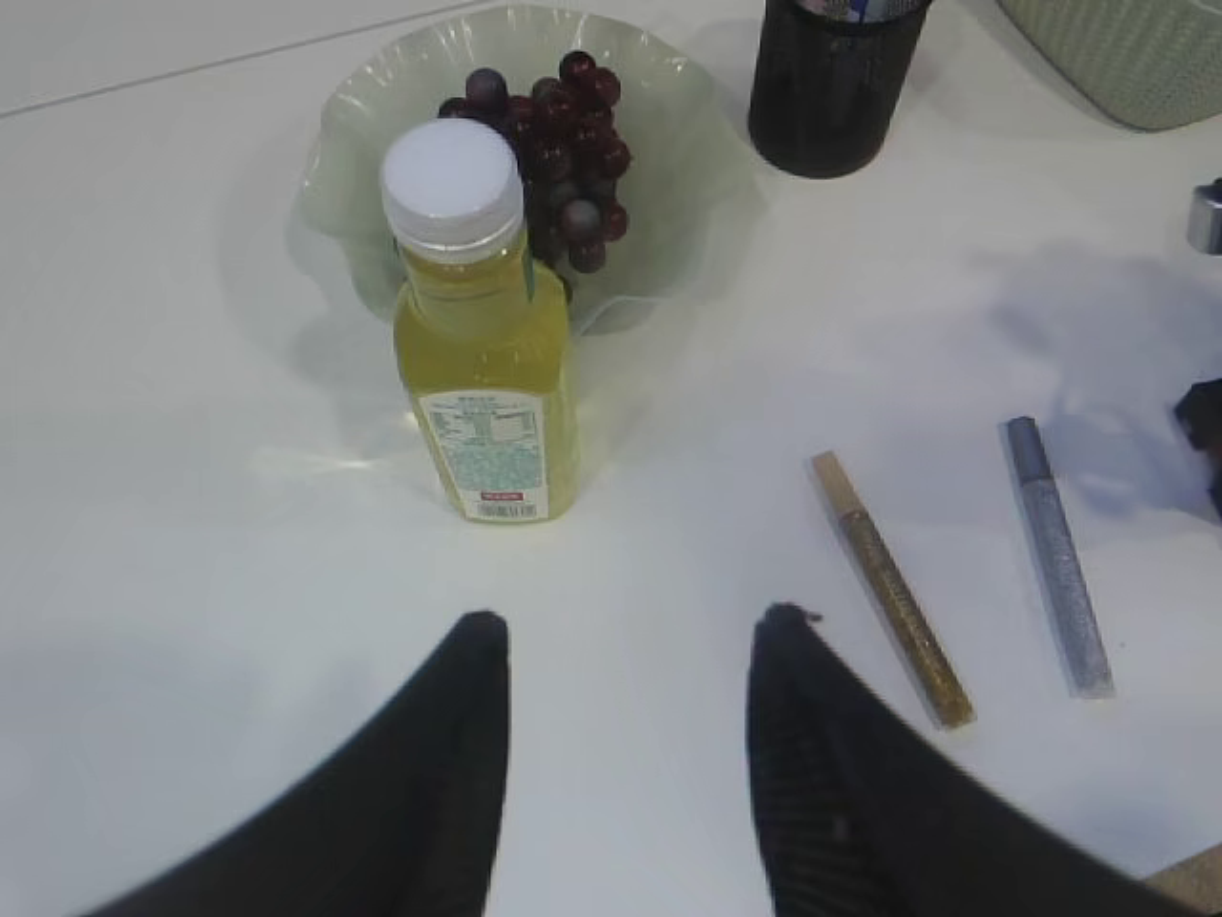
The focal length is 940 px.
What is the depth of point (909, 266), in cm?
50.3
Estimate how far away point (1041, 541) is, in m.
0.427
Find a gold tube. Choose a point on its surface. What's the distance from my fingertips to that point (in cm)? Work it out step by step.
Where the fingertips would meet: pixel (629, 674), depth ≈ 12.0 cm
Gold tube: pixel (892, 587), depth ≈ 40.9 cm
Forward = object depth − fingertip depth = 40.9 − 12.0 = 28.9 cm
Right of the fingertips ≈ 12.0 cm
Down from the fingertips ≈ 3.8 cm
Distance = √(forward² + right² + down²) = √(28.9² + 12.0² + 3.8²) = 31.5 cm
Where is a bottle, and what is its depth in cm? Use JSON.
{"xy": [482, 344], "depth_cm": 31.4}
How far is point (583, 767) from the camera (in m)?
0.386
